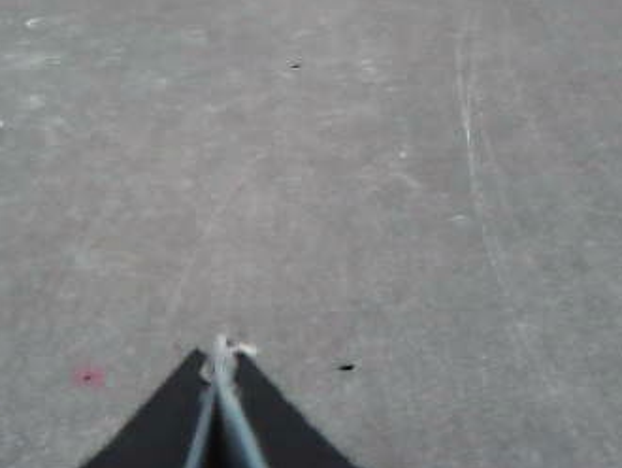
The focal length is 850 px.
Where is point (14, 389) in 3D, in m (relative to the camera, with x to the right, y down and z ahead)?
(-0.102, 0.054, 0.287)

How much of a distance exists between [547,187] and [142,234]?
180 millimetres

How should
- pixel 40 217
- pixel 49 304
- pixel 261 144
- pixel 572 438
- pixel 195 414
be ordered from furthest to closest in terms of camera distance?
1. pixel 261 144
2. pixel 40 217
3. pixel 49 304
4. pixel 572 438
5. pixel 195 414

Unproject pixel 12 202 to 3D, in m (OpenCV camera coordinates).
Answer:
(-0.137, -0.014, 0.378)

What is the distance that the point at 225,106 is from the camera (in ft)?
1.492

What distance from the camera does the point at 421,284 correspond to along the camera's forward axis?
334 millimetres

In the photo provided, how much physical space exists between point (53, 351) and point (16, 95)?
218mm

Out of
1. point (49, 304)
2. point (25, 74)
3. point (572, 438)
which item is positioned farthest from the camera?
point (25, 74)

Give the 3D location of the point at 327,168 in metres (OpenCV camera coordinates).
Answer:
(0.007, -0.031, 0.402)

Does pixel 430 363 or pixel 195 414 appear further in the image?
pixel 430 363

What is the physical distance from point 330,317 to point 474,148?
14.2 cm

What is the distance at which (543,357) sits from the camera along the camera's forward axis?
0.303 meters

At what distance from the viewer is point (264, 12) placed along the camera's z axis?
0.561 meters

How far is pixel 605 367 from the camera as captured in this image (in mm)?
300

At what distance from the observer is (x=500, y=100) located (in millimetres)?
456

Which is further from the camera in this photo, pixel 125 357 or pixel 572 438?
pixel 125 357

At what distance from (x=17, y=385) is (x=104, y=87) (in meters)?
0.231

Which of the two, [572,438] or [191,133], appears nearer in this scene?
[572,438]

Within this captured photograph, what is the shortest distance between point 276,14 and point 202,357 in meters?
0.462

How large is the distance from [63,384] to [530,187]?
0.723 ft

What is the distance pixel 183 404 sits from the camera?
105 millimetres

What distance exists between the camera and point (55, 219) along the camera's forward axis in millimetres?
367

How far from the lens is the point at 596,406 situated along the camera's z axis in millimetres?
285
